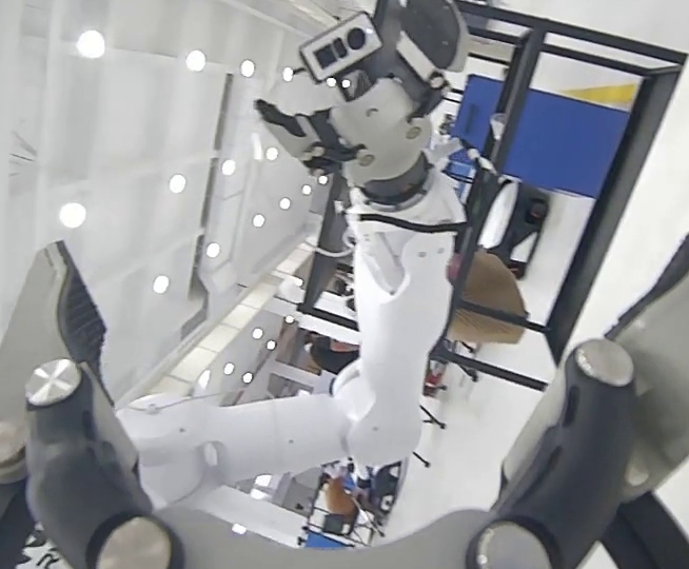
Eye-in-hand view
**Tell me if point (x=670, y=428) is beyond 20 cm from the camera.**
no

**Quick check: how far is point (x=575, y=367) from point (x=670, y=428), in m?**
~0.02 m

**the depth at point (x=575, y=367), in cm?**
~8 cm

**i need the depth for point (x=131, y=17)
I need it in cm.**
~407 cm

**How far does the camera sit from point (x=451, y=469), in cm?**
~386 cm

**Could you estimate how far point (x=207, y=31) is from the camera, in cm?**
~504 cm

